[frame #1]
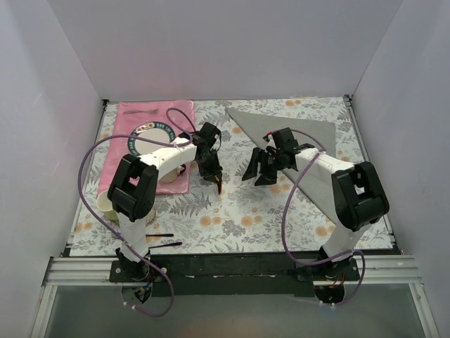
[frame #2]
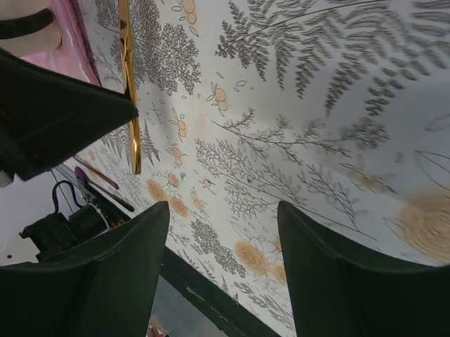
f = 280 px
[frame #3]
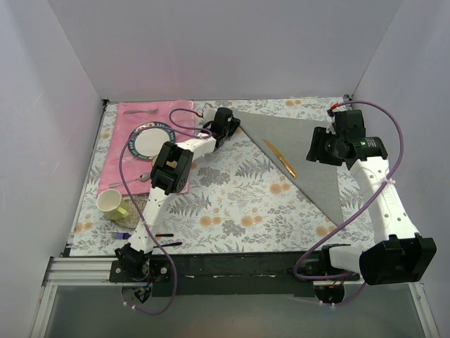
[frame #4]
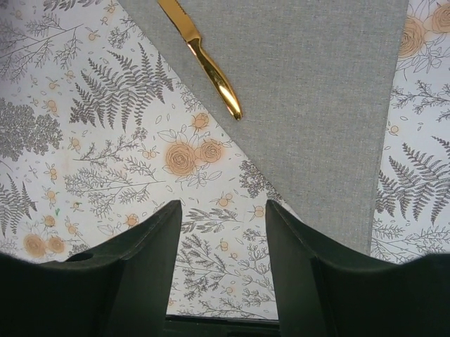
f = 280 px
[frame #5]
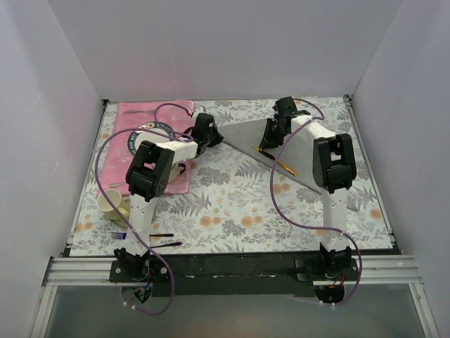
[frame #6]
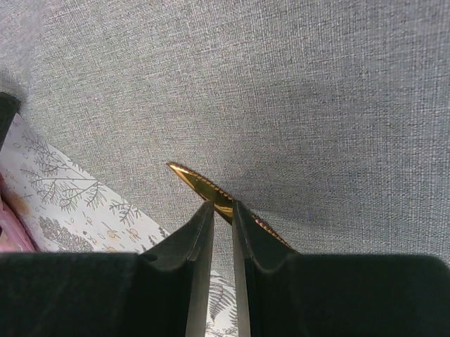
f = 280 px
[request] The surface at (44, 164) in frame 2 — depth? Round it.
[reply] about 17 centimeters
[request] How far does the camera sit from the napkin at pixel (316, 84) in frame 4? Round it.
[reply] about 30 centimeters
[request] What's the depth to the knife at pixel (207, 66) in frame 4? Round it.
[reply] about 32 centimeters
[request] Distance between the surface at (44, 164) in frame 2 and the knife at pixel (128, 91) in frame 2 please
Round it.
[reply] about 8 centimeters
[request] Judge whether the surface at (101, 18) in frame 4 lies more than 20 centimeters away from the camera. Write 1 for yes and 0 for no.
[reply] 1
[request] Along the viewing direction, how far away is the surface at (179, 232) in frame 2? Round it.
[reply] about 36 centimeters
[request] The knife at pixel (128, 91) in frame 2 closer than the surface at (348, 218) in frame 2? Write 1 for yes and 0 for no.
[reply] 0
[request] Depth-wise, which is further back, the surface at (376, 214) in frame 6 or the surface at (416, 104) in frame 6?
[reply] the surface at (376, 214) in frame 6
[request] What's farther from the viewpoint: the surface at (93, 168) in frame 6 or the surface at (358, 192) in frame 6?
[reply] the surface at (93, 168) in frame 6
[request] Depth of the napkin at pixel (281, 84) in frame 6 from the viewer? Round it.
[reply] about 11 centimeters
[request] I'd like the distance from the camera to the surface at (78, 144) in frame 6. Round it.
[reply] about 20 centimeters
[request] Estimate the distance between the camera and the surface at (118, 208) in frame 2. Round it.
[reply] about 49 centimeters
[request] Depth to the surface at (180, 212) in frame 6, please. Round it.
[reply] about 19 centimeters
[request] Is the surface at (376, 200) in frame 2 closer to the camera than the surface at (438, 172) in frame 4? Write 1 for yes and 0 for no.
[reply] 1
